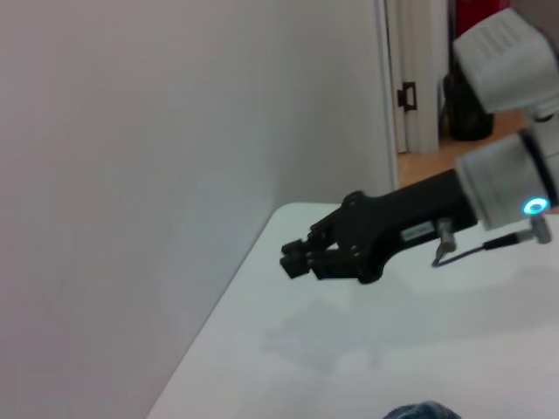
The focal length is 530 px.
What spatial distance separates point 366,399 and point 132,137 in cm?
30.8

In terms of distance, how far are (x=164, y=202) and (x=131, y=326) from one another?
0.12 meters

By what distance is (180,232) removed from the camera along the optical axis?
547 millimetres

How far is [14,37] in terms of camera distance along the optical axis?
354mm

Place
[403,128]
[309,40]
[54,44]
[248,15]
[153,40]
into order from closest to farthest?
1. [54,44]
2. [153,40]
3. [248,15]
4. [309,40]
5. [403,128]

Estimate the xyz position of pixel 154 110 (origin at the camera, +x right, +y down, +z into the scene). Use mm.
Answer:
(-111, -94, 496)

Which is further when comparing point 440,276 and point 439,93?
point 439,93

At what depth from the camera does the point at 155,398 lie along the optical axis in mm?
520

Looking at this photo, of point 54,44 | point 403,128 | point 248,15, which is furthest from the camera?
point 403,128

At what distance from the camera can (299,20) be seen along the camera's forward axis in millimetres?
820

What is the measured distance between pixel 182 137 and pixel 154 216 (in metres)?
0.09

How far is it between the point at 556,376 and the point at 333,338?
0.20 meters

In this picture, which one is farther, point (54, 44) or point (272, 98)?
point (272, 98)

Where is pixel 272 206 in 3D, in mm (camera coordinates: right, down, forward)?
(-2, -7, 768)

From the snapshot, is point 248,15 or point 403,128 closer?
point 248,15

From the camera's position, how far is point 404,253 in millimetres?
622

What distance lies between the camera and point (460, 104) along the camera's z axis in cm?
261.2

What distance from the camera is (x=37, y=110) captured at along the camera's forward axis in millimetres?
375

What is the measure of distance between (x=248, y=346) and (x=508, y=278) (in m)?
0.28

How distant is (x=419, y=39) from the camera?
7.773ft

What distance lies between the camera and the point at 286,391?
1.610 feet

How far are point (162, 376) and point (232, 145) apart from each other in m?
0.28

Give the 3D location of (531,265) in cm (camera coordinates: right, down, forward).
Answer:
(27.2, 5.8, 56.9)
